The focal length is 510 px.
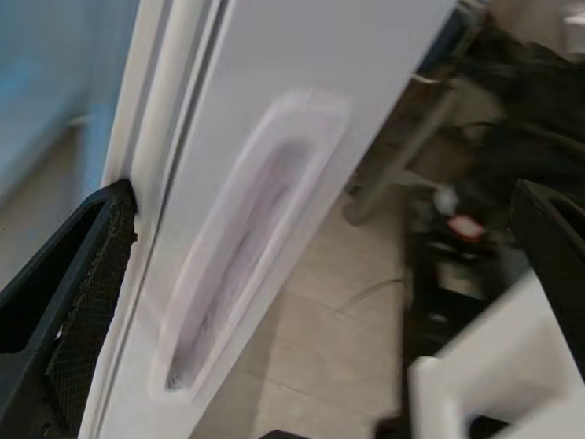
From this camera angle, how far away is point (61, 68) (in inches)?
17.86

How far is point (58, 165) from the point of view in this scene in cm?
49.1

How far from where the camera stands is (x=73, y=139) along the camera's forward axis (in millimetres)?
510

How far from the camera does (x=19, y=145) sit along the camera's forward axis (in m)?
0.428

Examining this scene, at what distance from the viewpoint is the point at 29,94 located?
47.0cm

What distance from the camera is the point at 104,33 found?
16.90 inches
